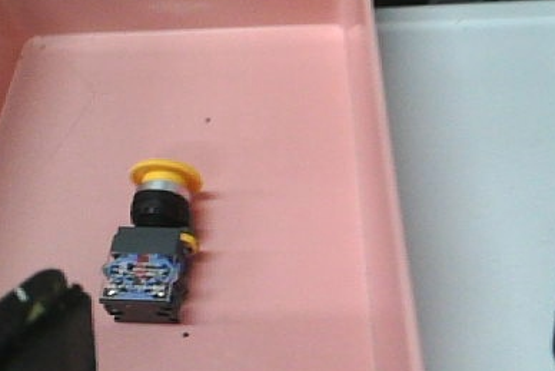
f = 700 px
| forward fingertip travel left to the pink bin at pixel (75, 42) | 0.364m |
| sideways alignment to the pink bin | 0.160m left |
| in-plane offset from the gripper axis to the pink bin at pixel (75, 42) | 0.160m left / 0.045m down |
